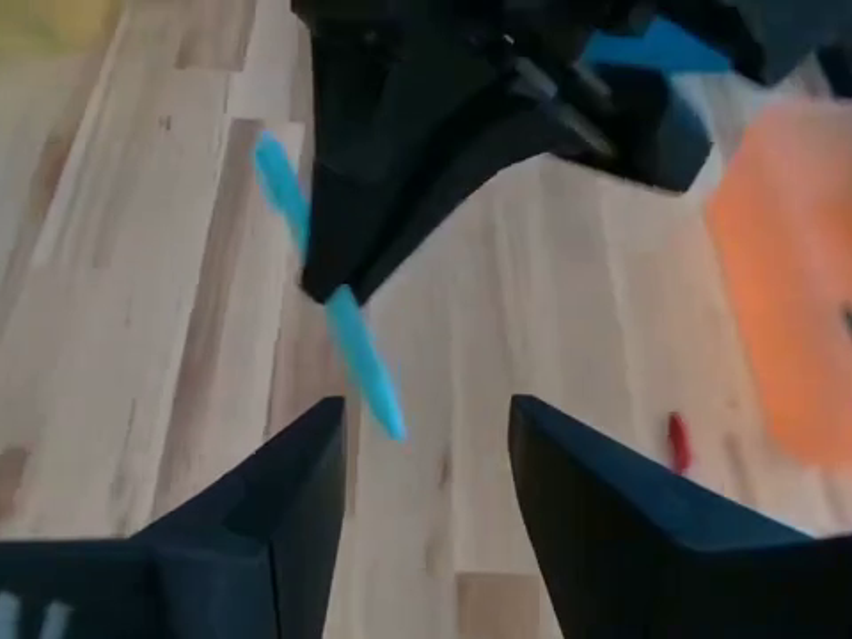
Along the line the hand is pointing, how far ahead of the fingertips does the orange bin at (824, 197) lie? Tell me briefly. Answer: 256 mm in the pointing direction.
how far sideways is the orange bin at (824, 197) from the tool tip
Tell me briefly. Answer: Best guess: 259 mm to the right.
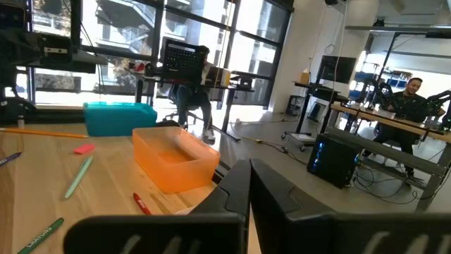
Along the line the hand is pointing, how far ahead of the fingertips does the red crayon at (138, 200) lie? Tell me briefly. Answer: 219 mm in the pointing direction.
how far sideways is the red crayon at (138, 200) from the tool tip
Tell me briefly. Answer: Best guess: 166 mm to the left.
